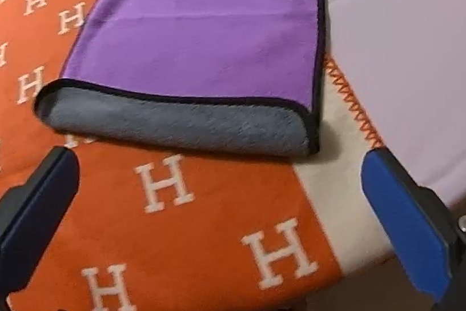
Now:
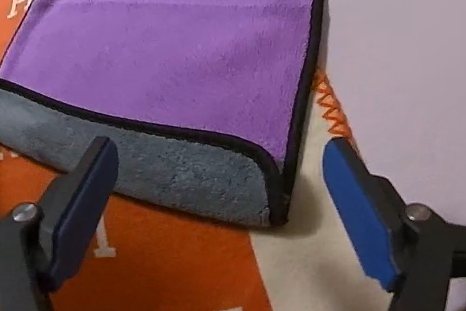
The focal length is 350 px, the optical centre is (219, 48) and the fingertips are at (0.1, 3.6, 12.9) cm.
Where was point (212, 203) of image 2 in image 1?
[268, 142]
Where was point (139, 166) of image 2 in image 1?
[211, 126]
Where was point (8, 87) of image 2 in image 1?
[81, 85]
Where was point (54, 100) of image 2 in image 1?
[127, 91]
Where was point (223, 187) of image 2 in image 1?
[274, 131]
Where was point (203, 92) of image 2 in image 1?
[248, 73]
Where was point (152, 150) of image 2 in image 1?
[218, 114]
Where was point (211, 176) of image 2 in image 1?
[265, 125]
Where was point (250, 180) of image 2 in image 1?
[292, 123]
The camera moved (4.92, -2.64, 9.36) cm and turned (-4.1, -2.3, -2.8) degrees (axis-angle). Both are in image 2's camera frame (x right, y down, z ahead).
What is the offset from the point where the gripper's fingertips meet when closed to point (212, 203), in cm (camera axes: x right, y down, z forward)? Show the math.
Same point in image 1: (268, 142)
Lens distortion: too large to triangulate
Depth ≈ 17.0 cm
Right of the camera ≈ -0.4 cm
Down from the camera ≈ 8.1 cm
Offset = (right, down, depth) - fingertips = (-0.4, 8.1, 17.0) - (0.1, 3.6, 12.9) = (-0.5, 4.5, 4.1) cm
Would the fingertips close on that exact spot? no
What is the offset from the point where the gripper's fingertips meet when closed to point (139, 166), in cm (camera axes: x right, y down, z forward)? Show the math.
Same point in image 1: (211, 126)
Lens distortion: small
Corrected for the turn = (211, 126) rotated by (4.1, 2.3, 2.8) degrees = (222, 100)
Shift in x = 222 - 139 = 83 px
Pixels from centre = 222 - 219 = 3 px
Depth = (focal length × move right - pixels from centre × move ahead) / shift = (350 × 4.92 - 3 × 9.36) / 83 = (1722 - 28.08) / 83 = 1693.92 / 83 = 20.4 cm
Right of the camera ≈ -5.0 cm
Down from the camera ≈ 7.3 cm
Offset = (right, down, depth) - fingertips = (-5.0, 7.3, 20.4) - (0.1, 3.6, 12.9) = (-5.1, 3.7, 7.5) cm
Would the fingertips close on that exact spot? no
